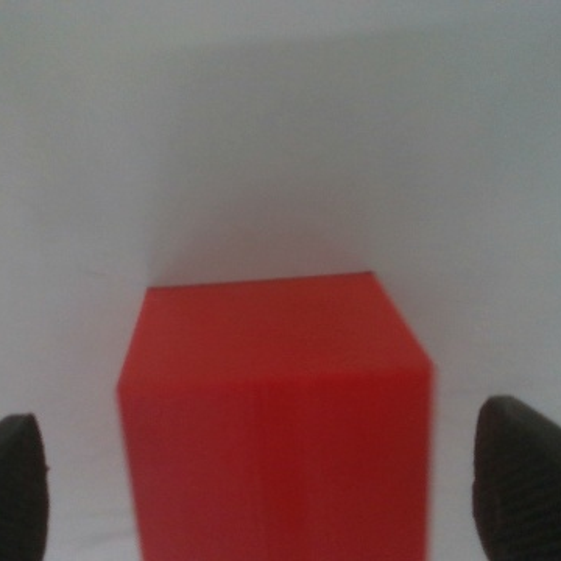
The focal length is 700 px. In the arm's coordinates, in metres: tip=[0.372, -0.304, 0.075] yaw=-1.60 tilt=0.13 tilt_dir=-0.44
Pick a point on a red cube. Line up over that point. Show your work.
Red cube: pixel (273, 388)
Spot straight below the gripper: (274, 453)
Error right in the image ~ 0.001 m
Error up in the image ~ 0.012 m
Image right, in the arm's axes = (cos(yaw), sin(yaw)) = (cos(-1.60), sin(-1.60)) = (-0.029, -1.000)
Image up, in the arm's axes = (-sin(yaw), cos(yaw)) = (1.000, -0.029)
Move = error right * image right + error up * image up = 0.001 * (-0.029, -1.000) + 0.012 * (1.000, -0.029) = (0.012, -0.001) m
Target = tip + move = (0.372, -0.304) + (0.012, -0.001) = (0.384, -0.305) m
Distance to move = sqrt(0.012**2 + (-0.001)**2) = 0.012 m
Lined up already (within 0.02 m)? 0.012 < 0.02, so yes
